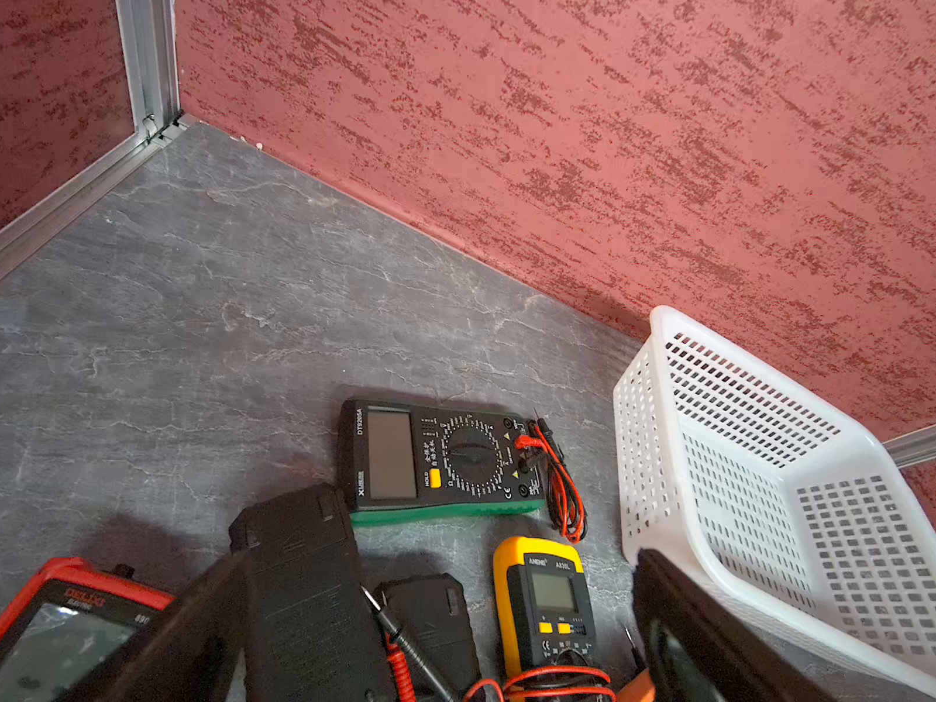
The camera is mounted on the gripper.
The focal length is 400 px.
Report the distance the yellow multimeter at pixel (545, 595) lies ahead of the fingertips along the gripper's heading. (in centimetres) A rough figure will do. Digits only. 11
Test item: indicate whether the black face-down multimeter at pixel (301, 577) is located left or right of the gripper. left
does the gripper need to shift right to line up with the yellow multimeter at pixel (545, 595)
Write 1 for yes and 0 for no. 1
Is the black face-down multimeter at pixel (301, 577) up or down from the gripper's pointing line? down
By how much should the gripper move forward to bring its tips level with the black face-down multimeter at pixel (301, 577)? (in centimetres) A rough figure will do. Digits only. 7
